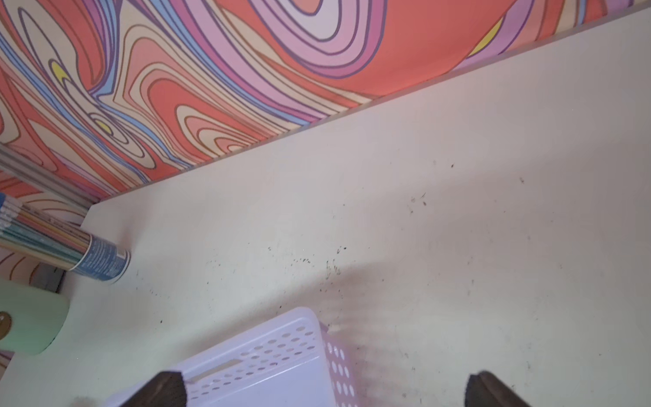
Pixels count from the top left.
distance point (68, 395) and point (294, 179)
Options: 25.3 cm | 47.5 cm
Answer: 47.5 cm
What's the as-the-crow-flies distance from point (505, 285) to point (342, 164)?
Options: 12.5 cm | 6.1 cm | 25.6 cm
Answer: 25.6 cm
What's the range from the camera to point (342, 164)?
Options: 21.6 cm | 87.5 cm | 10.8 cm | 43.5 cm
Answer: 43.5 cm
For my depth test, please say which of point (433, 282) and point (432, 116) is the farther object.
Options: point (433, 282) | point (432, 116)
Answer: point (432, 116)
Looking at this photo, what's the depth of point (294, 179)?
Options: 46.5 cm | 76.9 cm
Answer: 46.5 cm
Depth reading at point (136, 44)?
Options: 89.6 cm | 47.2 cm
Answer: 47.2 cm
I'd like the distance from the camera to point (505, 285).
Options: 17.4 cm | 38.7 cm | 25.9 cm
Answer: 25.9 cm
